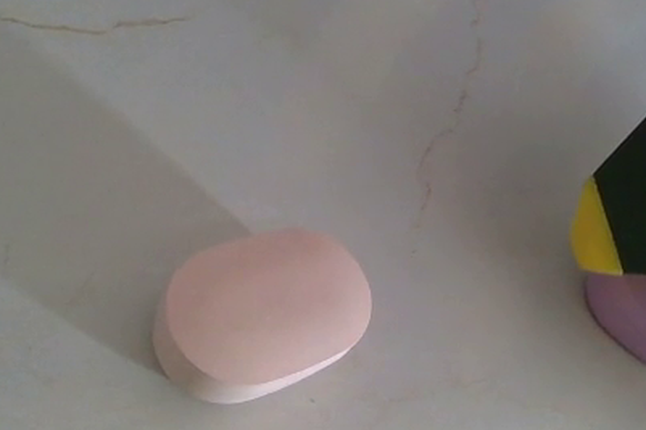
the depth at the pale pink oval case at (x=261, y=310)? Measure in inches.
6.4 inches
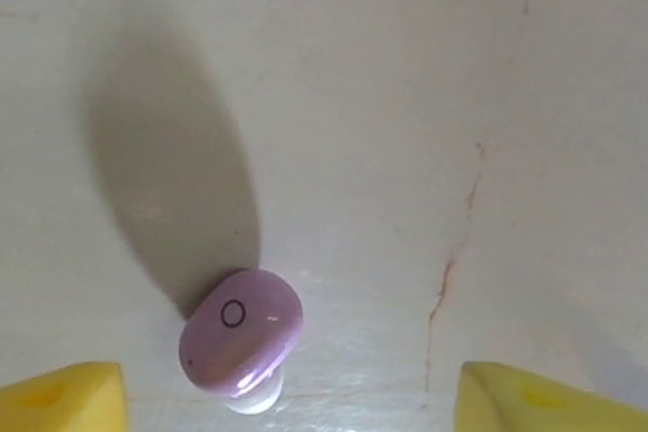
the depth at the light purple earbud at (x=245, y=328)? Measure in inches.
4.2 inches
